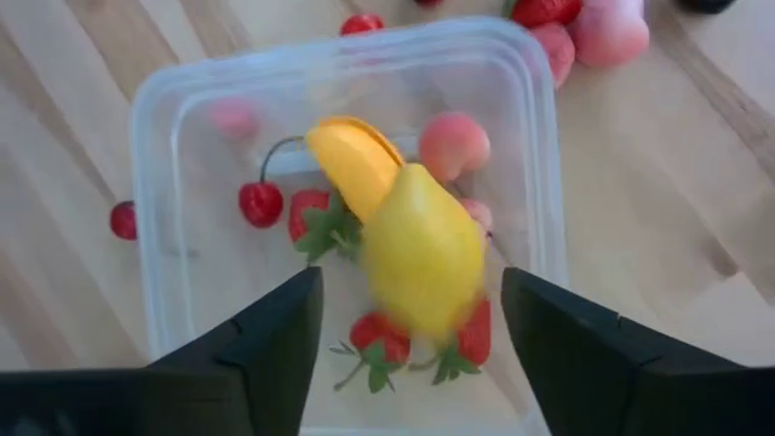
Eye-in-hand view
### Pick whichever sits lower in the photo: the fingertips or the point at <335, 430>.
the point at <335, 430>

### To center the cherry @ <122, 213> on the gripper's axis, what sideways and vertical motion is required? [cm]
16.4 to the left / 2.2 down

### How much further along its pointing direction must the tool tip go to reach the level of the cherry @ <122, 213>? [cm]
11.7

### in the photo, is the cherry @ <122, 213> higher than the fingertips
yes

